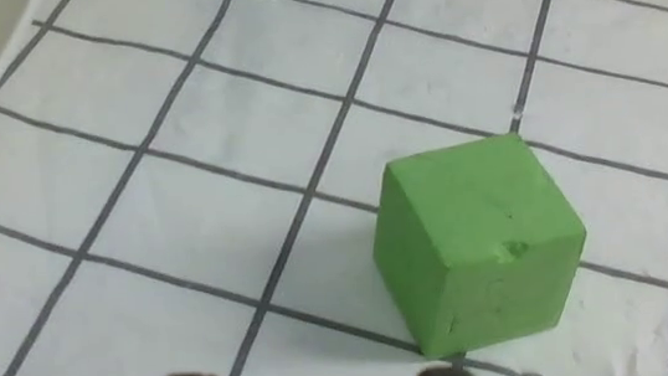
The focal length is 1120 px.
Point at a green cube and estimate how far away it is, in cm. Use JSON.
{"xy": [481, 233], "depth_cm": 24.3}
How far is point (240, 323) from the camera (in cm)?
26.5
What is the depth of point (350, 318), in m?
0.267
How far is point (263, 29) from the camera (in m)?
0.346
